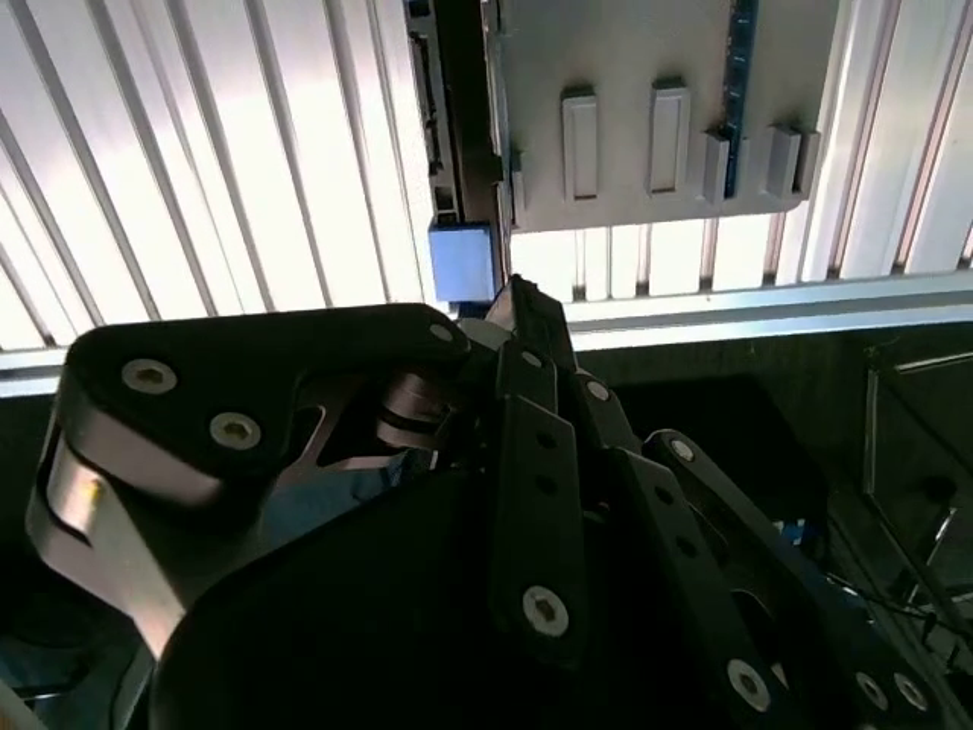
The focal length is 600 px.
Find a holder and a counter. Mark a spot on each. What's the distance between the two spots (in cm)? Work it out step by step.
Holder: pixel (669, 140), depth ≈ 31.6 cm
Counter: pixel (230, 152), depth ≈ 33.8 cm
Difference in the image plane ≈ 24.1 cm
Depth difference = 33.8 − 31.6 = 2.2 cm
Total distance = √(difference in the image plane² + depth difference²) = √(24.1² + 2.2²) = 24.2 cm
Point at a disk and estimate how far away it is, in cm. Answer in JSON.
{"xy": [449, 137], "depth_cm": 18.5}
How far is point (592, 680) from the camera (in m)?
0.066
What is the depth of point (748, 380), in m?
1.371
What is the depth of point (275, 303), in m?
0.390
